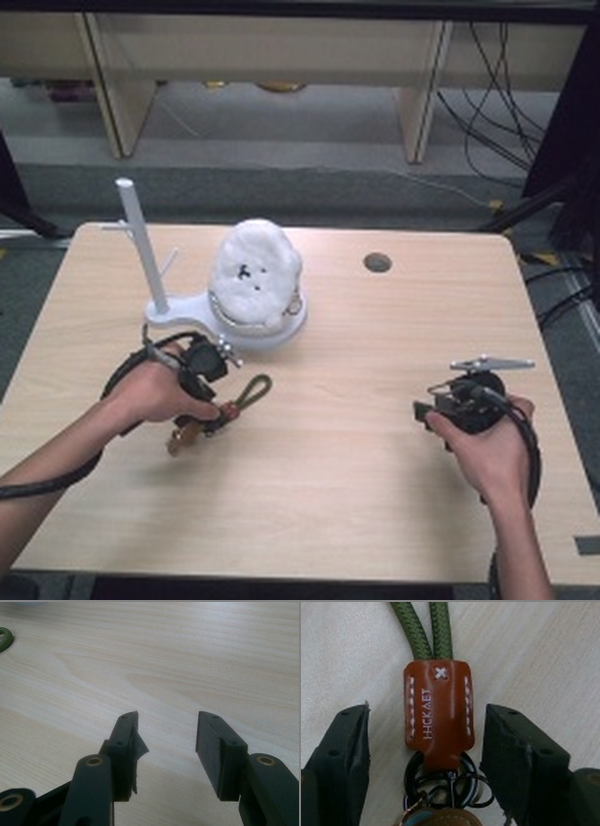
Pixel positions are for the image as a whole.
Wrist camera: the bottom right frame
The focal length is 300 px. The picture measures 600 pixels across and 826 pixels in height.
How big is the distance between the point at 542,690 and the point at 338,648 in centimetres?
8.1

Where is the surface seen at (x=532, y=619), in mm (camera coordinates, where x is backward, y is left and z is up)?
(-123, -31, 37)

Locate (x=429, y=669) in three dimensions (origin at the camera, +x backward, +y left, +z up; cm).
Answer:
(-10.4, 0.7, 1.5)

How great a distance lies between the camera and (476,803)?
12.1cm

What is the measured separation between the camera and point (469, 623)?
11.9 cm

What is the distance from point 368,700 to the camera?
11.5cm

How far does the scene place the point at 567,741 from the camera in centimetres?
12.7

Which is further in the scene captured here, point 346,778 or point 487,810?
point 487,810

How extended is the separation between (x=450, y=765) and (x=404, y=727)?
2.3 cm

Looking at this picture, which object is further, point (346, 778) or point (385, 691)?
point (385, 691)

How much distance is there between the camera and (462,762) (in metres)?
0.11

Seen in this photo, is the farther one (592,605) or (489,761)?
(592,605)

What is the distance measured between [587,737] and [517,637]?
0.158 ft

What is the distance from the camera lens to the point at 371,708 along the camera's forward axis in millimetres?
115

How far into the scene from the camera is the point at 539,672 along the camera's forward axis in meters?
0.12

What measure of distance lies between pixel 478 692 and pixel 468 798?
0.131 ft

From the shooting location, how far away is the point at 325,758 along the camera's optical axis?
66 millimetres
